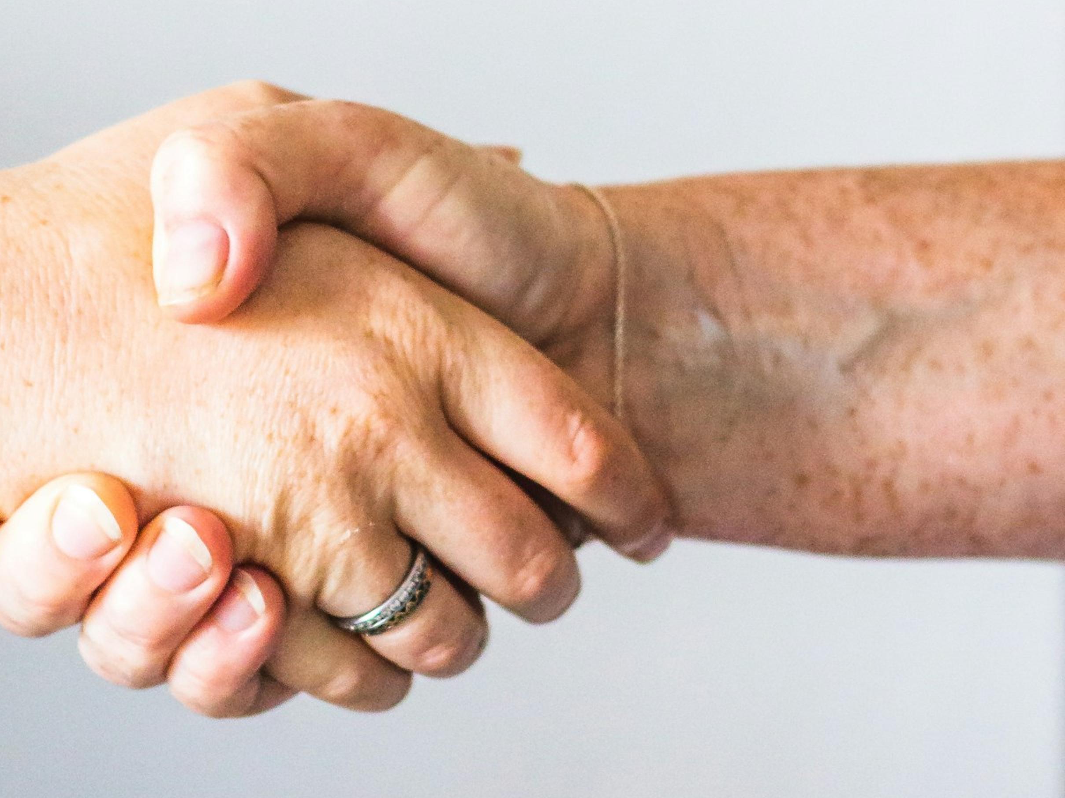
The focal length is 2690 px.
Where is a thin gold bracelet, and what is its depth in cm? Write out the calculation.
Location: (616, 291)
Opposite edges: (604, 189), (622, 423)
Apparent size = sqrt((622 - 604)**2 + (423 - 189)**2) = 235 px
Physical size ~ 4.3 cm
Depth = focal length * physical size / apparent size = 2690 * 4.3 / 235 = 49.2 cm
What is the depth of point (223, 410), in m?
0.439
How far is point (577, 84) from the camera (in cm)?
59.5
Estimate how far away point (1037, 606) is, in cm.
63.7
